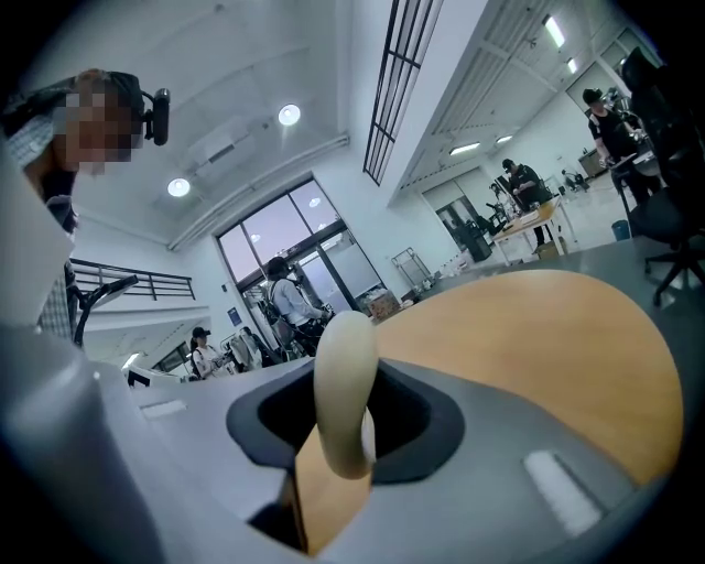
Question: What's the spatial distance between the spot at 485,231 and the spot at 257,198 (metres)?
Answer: 5.666 m

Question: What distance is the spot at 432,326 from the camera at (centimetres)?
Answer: Estimated at 48.3 cm.

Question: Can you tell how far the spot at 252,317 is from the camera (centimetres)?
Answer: I'd say 355.5 cm.

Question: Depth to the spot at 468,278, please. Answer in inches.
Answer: Around 109.8 in.

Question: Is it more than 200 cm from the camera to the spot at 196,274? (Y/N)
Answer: Y

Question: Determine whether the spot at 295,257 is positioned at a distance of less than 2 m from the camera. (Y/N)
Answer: N

